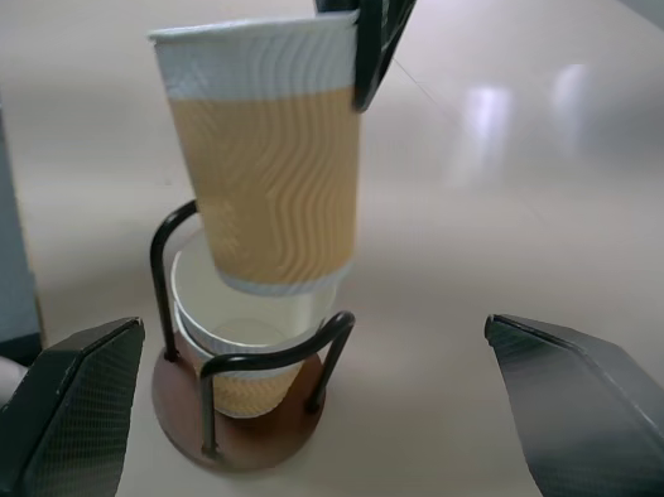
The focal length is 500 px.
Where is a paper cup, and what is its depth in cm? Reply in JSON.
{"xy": [259, 91], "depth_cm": 14.2}
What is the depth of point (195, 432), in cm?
28.9
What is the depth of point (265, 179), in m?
0.161
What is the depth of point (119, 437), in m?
0.088
